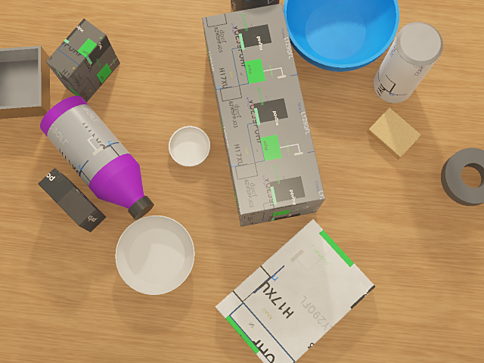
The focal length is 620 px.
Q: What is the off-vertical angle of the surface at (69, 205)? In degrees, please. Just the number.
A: 90
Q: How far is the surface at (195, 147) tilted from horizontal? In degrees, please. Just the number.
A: 0
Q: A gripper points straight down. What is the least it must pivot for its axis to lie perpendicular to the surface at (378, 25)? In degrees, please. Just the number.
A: 48
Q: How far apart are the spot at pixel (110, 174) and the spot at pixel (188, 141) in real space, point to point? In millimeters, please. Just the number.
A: 121
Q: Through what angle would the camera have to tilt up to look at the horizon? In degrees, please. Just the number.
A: 78
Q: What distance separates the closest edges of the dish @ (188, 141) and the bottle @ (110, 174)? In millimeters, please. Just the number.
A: 42
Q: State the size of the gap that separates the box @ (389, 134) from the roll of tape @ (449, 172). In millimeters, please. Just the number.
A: 46
